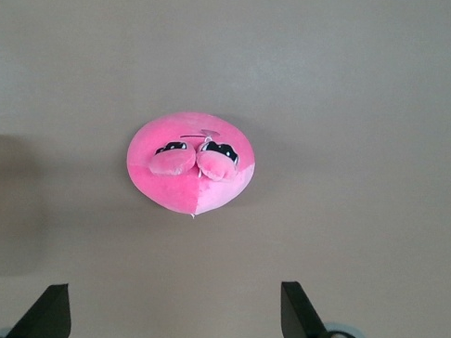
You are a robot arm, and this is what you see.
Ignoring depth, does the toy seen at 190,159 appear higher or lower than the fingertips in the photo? higher
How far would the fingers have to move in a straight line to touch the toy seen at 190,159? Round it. about 0.27 meters
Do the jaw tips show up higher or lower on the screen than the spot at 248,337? higher
